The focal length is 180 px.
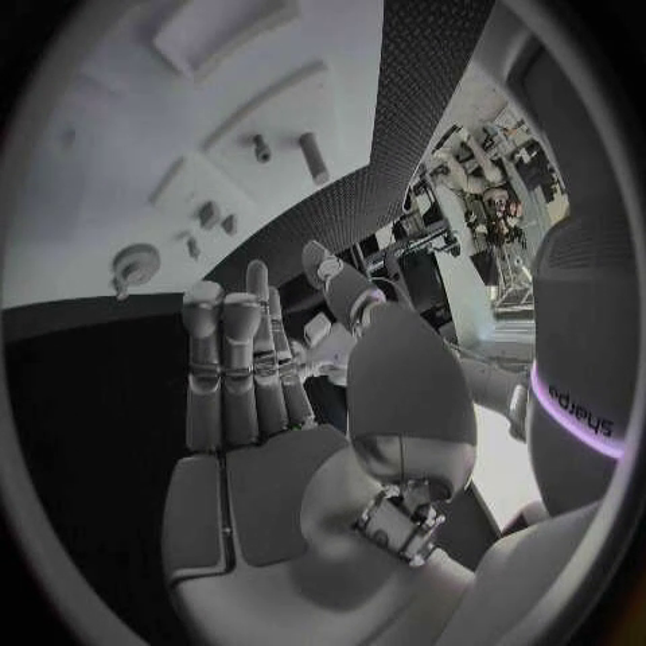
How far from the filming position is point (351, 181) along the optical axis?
262 mm

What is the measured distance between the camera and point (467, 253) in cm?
221.7

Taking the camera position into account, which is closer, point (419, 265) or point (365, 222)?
point (365, 222)

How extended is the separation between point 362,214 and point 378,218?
10.4 centimetres

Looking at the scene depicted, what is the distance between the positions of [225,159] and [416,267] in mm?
1235

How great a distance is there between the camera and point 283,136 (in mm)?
130

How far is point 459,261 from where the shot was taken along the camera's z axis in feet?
7.80

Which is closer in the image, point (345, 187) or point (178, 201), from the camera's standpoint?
point (178, 201)

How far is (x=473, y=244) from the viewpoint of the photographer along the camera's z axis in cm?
210.8

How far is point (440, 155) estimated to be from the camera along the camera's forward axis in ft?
4.98

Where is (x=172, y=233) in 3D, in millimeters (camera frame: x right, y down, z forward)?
(-167, -82, 158)

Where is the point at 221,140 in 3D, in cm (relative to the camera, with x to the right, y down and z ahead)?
(-7.8, -11.7, 10.4)

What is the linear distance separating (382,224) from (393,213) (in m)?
0.07

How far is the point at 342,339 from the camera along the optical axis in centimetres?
33.9

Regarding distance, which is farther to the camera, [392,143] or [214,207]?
[392,143]

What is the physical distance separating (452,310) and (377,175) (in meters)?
3.34

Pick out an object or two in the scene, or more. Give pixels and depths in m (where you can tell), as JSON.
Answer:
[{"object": "grey peg", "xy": [312, 158], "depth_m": 0.138}, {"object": "board", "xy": [96, 162]}]

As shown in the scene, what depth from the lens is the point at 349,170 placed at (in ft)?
0.74
